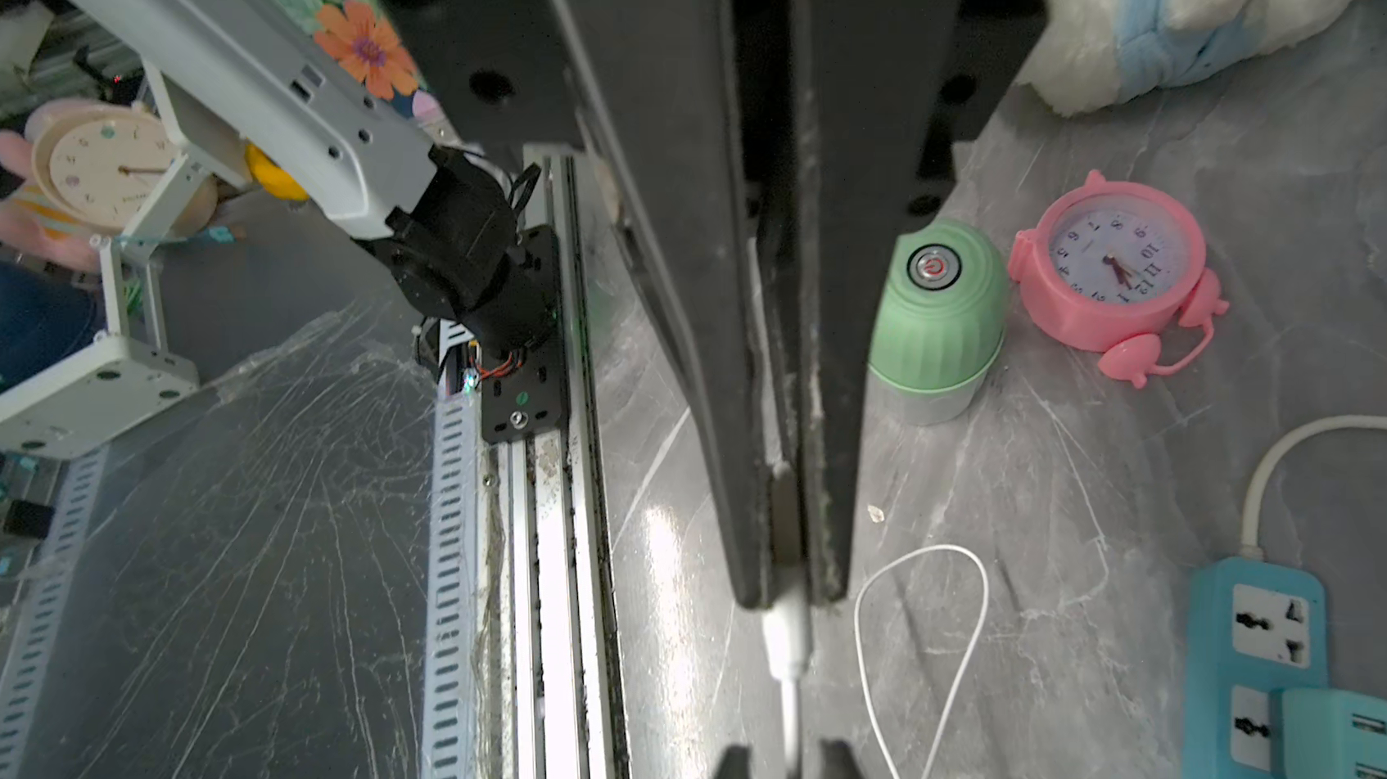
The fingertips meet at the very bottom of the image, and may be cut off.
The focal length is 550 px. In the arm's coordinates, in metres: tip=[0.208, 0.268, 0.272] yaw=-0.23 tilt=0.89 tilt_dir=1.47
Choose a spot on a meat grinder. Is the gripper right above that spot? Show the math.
Meat grinder: pixel (937, 315)
Where the gripper would land: (837, 737)
Offset right in the picture ≈ 0.065 m
Offset up in the picture ≈ 0.194 m
Picture right, in the arm's axes = (cos(yaw), sin(yaw)) = (cos(-0.23), sin(-0.23)) = (0.974, -0.228)
Picture up, in the arm's axes = (-sin(yaw), cos(yaw)) = (0.228, 0.974)
Move = offset right · picture right + offset up · picture up = 0.065 · (0.974, -0.228) + 0.194 · (0.228, 0.974) = (0.108, 0.174) m
Target = tip + move = (0.208, 0.268) + (0.108, 0.174) = (0.316, 0.442) m
Length of the move = √(0.108² + 0.174²) = 0.205 m
Lined up (within 0.02 m)? 0.205 ≥ 0.02, so no
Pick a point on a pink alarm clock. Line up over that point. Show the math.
Pink alarm clock: pixel (1119, 254)
Where the gripper would land: (837, 737)
Offset right in the picture ≈ 0.201 m
Offset up in the picture ≈ 0.280 m
Picture right, in the arm's axes = (cos(yaw), sin(yaw)) = (cos(-0.23), sin(-0.23)) = (0.974, -0.228)
Picture up, in the arm's axes = (-sin(yaw), cos(yaw)) = (0.228, 0.974)
Move = offset right · picture right + offset up · picture up = 0.201 · (0.974, -0.228) + 0.280 · (0.228, 0.974) = (0.260, 0.227) m
Target = tip + move = (0.208, 0.268) + (0.260, 0.227) = (0.468, 0.495) m
Length of the move = √(0.260² + 0.227²) = 0.345 m
Lined up before the move (within 0.02 m)? 0.345 ≥ 0.02, so no
